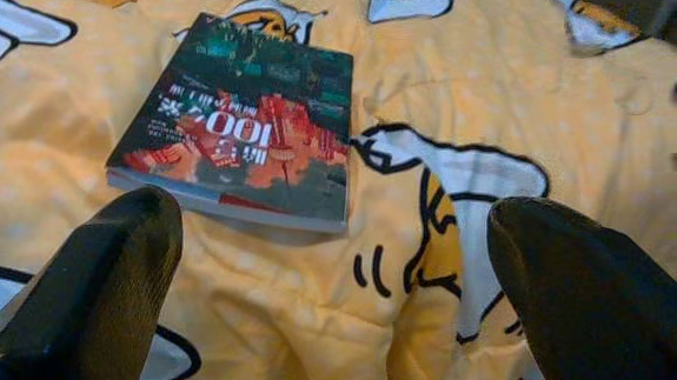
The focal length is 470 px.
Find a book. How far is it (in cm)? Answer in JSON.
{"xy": [241, 127], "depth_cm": 31.6}
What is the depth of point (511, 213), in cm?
9.5
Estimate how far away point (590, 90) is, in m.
0.43
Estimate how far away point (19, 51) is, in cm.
33.2
